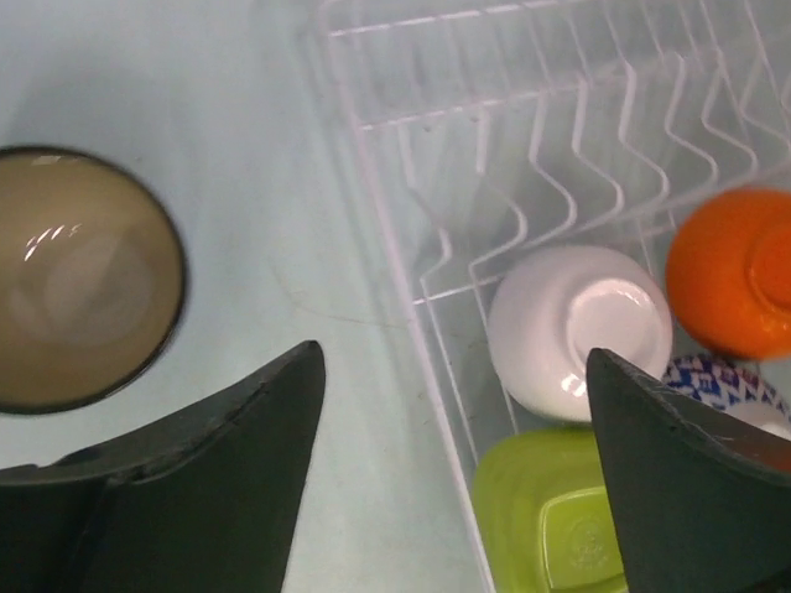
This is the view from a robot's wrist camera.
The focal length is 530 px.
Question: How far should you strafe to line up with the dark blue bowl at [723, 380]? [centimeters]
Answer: Maybe 16.2 cm right.

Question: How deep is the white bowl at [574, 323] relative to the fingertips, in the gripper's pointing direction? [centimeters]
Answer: The white bowl at [574, 323] is 8.7 cm ahead.

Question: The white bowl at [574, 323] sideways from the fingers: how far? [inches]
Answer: Estimate: 2.5 in right.

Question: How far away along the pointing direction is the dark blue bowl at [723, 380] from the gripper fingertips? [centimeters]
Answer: About 8.4 cm.

